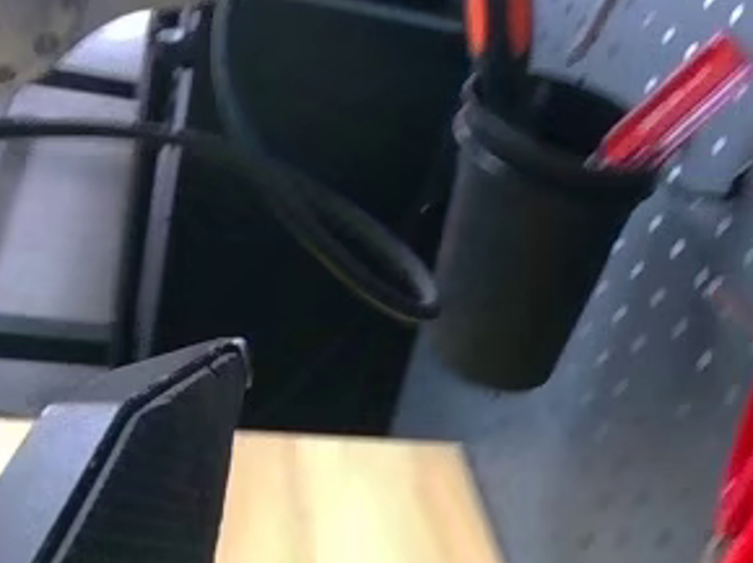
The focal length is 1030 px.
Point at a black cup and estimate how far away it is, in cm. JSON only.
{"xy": [533, 227], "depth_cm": 36.2}
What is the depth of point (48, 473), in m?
0.073
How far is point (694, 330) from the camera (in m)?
0.402
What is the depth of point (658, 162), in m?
0.351
